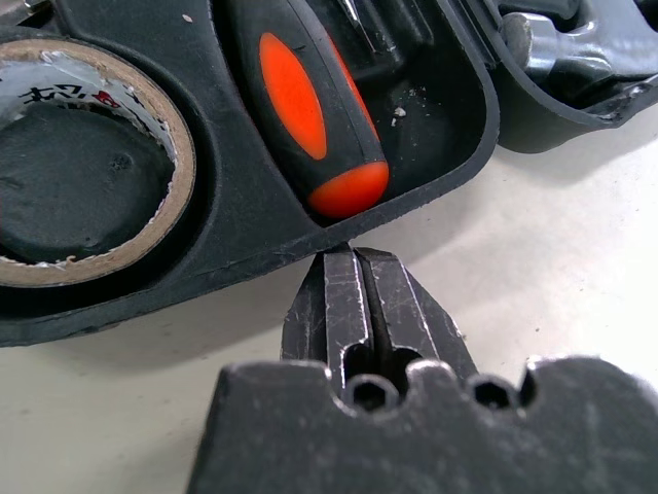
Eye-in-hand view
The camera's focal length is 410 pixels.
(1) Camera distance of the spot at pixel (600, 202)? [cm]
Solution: 15.3
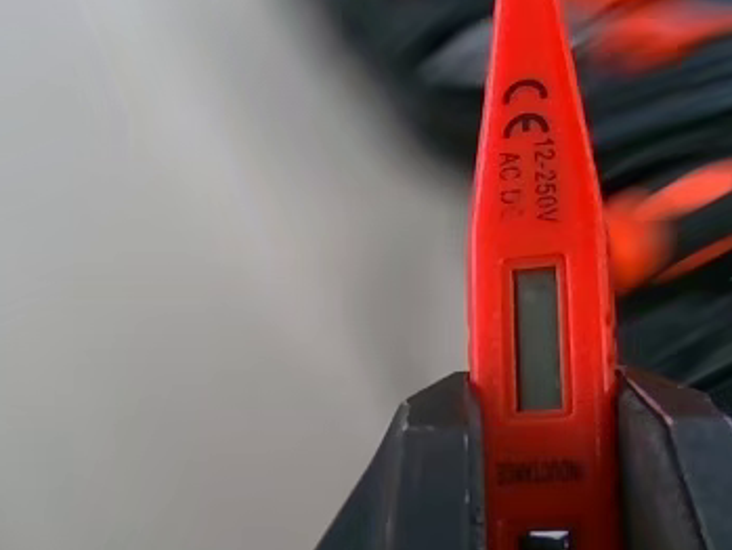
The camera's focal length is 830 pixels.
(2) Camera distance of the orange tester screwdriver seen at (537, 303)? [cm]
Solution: 9.2
